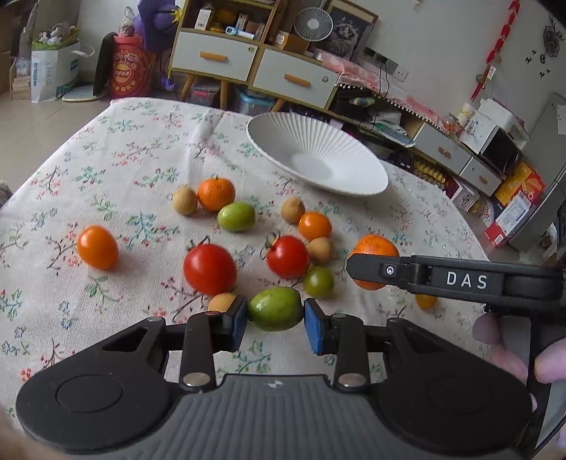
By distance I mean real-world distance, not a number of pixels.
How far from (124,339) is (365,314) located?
21.2 cm

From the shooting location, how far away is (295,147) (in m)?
0.388

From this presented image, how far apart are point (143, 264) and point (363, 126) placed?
4.200 feet

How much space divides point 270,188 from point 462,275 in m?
0.247

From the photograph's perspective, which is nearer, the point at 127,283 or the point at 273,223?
the point at 127,283

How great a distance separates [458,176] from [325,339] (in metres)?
1.852

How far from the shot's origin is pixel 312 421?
4.6 centimetres

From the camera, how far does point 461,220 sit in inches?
19.35

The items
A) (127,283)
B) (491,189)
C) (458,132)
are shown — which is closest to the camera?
(127,283)

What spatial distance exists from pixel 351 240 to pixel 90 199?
0.945ft

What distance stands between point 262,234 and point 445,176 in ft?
5.793

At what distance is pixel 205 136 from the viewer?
0.344 meters

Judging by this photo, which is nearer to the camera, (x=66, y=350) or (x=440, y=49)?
(x=66, y=350)

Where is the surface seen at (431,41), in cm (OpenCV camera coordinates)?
(92.7, -119.1, 100.3)

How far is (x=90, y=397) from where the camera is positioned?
4.4cm

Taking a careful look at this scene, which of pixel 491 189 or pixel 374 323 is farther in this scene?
pixel 491 189

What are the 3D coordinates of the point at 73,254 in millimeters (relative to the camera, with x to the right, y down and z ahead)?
(-168, 10, 172)

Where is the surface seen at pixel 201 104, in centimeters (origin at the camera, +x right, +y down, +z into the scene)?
(-36.3, -68.0, 114.1)

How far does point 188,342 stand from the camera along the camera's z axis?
0.263 feet

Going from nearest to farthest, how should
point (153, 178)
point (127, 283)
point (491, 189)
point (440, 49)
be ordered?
1. point (127, 283)
2. point (153, 178)
3. point (440, 49)
4. point (491, 189)

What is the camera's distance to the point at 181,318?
176 millimetres

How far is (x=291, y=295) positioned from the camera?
135 mm

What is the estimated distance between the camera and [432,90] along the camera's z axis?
4.073 feet
